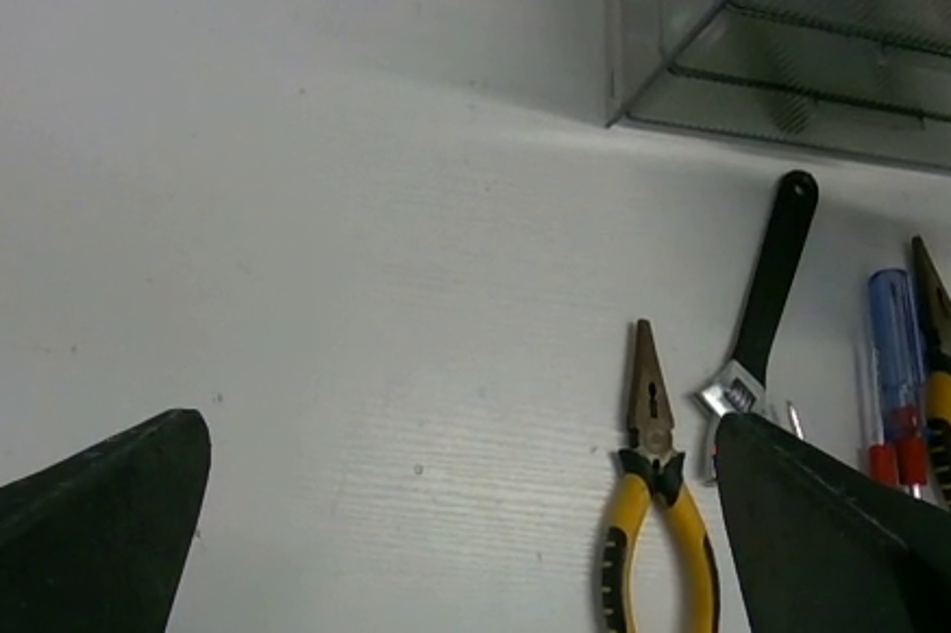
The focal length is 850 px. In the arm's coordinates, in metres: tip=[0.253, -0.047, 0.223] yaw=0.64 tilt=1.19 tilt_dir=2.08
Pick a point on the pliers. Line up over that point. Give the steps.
Pliers: pixel (653, 468)
Where the gripper would land: (320, 519)
Error right in the image: about 0.152 m
Error up in the image: about 0.025 m
Image right, in the arm's axes = (cos(yaw), sin(yaw)) = (cos(0.64), sin(0.64)) = (0.802, 0.597)
Image up, in the arm's axes = (-sin(yaw), cos(yaw)) = (-0.597, 0.802)
Move = error right * image right + error up * image up = 0.152 * (0.802, 0.597) + 0.025 * (-0.597, 0.802) = (0.107, 0.111) m
Target = tip + move = (0.253, -0.047) + (0.107, 0.111) = (0.360, 0.064) m
Length of the move = sqrt(0.107^2 + 0.111^2) = 0.154 m
Lined up already (within 0.02 m)? 0.154 >= 0.02, so no
